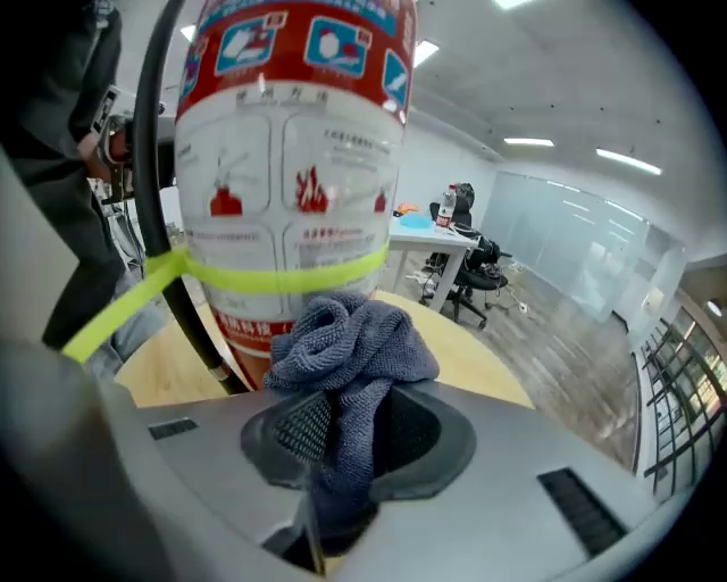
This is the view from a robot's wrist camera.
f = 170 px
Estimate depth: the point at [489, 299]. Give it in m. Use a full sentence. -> The range from the camera to the point at [489, 299] is 1.84 metres.
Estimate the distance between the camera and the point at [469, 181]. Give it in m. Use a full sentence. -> The point at [469, 181] has a depth from the camera of 4.00 metres.
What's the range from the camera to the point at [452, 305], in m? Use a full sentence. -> In camera coordinates, the point at [452, 305] has a depth of 1.66 metres.
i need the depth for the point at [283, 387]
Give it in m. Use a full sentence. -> Measured from the camera, the point at [283, 387] is 0.08 metres away.
